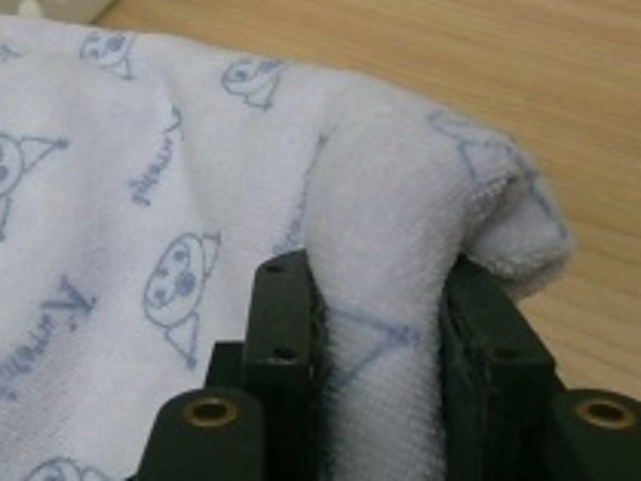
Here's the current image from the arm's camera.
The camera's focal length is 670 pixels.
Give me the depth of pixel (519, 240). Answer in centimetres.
10.1 centimetres
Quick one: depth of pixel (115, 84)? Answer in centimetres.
16.7 centimetres
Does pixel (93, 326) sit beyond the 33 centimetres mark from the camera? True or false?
False
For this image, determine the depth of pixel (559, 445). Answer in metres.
0.067 metres
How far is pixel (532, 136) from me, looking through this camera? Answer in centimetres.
19.1 centimetres
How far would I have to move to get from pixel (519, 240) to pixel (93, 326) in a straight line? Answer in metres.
0.084 metres
